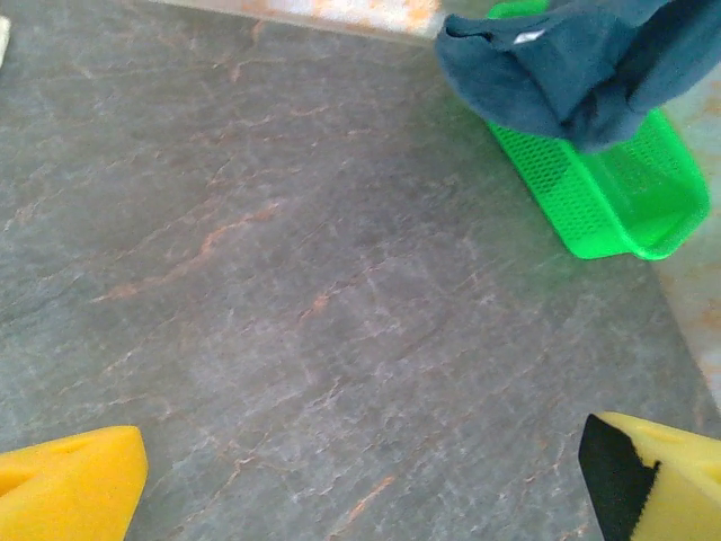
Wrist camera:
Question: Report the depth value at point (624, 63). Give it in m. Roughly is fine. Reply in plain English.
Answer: The estimated depth of point (624, 63) from the camera is 0.43 m.

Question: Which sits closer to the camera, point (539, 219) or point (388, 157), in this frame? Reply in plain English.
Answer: Comparing point (539, 219) with point (388, 157), the nearer to the camera is point (388, 157).

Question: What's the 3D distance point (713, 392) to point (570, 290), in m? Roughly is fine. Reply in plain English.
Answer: In the real scene, point (713, 392) and point (570, 290) are separated by 0.29 m, point to point.

